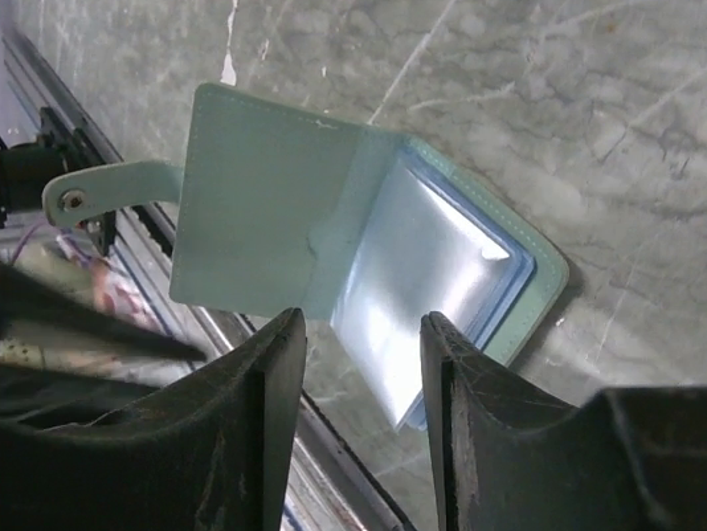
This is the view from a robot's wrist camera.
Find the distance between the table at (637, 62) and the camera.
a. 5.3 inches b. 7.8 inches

a

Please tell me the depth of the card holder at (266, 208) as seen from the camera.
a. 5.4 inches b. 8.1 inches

b

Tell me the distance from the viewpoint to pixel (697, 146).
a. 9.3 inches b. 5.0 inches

b

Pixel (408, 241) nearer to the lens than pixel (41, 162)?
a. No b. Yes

b

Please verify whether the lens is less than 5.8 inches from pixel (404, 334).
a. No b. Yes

a

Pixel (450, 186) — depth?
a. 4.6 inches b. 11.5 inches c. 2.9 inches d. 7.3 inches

d

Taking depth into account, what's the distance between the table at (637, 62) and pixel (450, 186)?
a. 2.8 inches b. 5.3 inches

a

